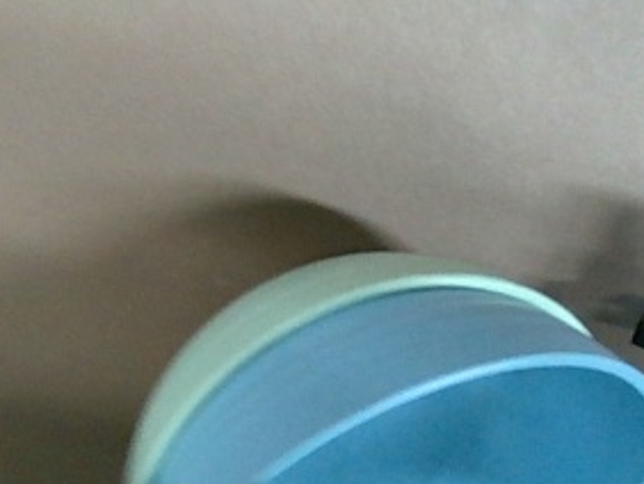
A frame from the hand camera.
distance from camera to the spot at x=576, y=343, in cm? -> 18.6cm or so.
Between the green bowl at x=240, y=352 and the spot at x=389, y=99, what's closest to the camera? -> Going with the green bowl at x=240, y=352.
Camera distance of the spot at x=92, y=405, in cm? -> The spot at x=92, y=405 sits about 24.2cm away.
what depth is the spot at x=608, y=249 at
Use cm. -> Looks like 28.7cm.
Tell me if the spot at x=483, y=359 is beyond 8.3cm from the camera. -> Yes
